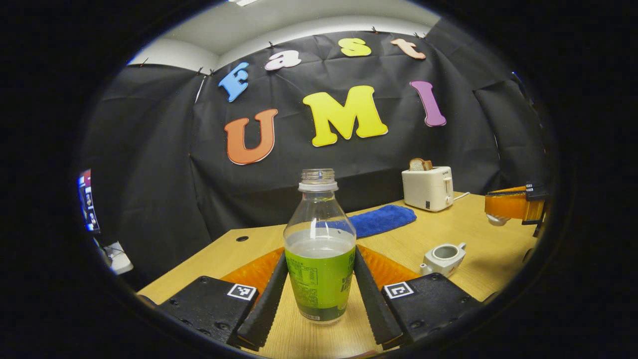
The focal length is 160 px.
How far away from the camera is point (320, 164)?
24.17 inches

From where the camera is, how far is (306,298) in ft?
0.347

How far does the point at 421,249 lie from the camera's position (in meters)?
0.262

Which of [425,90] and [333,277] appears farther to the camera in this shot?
[425,90]

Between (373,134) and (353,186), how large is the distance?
25.6cm

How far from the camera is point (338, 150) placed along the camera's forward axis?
60.8 cm

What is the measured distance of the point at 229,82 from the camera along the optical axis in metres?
0.656

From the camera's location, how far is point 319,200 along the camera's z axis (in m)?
0.117

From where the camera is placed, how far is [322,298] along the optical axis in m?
0.101

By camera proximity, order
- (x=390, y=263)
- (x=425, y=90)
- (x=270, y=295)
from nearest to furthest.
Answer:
(x=270, y=295) → (x=390, y=263) → (x=425, y=90)

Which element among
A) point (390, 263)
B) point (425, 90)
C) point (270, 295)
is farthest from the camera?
point (425, 90)

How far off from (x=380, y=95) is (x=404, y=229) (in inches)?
24.86

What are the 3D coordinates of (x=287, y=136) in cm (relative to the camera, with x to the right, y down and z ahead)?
(-13.0, -21.5, 62.9)

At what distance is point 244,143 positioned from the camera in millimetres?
646

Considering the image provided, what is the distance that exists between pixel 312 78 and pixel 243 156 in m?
0.536

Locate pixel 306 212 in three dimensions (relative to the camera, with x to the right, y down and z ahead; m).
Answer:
(-0.010, 0.027, 0.118)

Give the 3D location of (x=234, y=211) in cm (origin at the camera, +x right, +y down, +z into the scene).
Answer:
(-40.3, 16.1, 66.6)

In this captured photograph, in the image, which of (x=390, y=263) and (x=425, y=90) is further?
(x=425, y=90)

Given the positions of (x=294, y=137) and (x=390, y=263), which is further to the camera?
(x=294, y=137)

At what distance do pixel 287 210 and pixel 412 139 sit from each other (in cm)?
64.3

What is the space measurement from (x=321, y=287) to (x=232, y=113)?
869 millimetres

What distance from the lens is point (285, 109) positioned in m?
0.632
